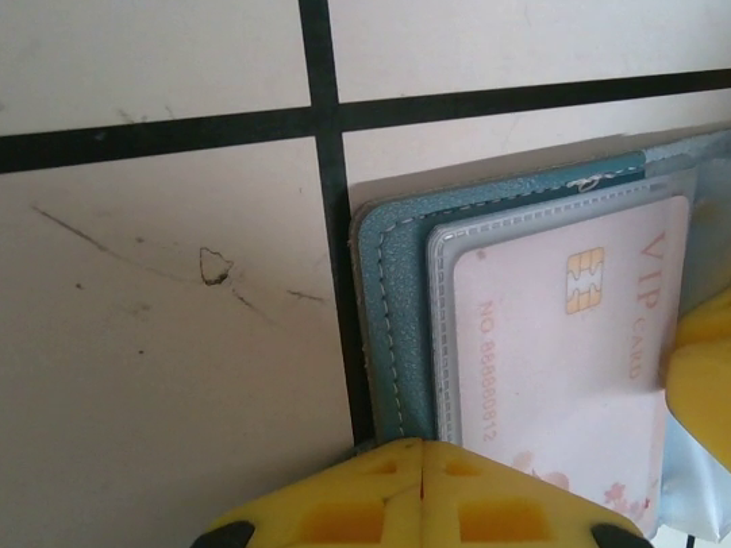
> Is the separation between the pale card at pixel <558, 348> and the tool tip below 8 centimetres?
Yes
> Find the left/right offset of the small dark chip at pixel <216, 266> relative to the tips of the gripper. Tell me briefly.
I'd say 2.8 centimetres to the left.
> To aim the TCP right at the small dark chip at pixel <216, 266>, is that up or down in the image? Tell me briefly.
The gripper should go up.
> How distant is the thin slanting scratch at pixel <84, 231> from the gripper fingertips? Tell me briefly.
roughly 6.4 centimetres
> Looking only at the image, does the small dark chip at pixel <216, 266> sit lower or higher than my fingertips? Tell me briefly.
The small dark chip at pixel <216, 266> is higher in the image.
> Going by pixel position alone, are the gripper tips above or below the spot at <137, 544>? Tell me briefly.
In the image, the gripper tips are above the spot at <137, 544>.
